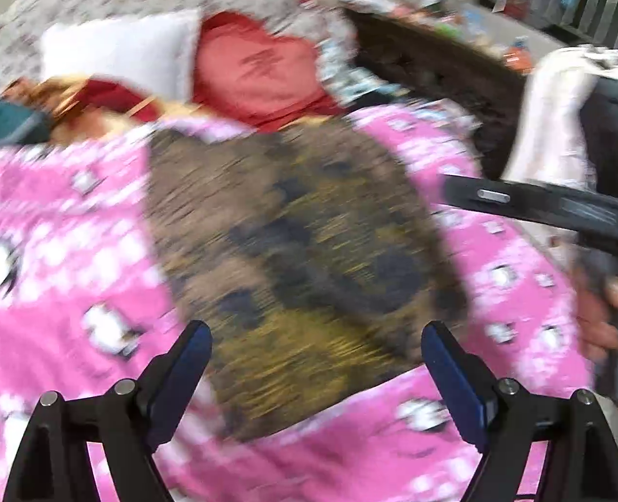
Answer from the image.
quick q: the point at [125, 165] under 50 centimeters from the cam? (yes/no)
yes
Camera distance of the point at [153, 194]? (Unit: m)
0.204 meters
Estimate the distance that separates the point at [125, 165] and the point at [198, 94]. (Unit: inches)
16.0 inches
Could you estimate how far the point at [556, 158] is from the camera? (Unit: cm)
45.1 centimeters
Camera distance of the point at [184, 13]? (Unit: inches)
20.7 inches
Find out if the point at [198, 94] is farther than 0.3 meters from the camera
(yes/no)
yes
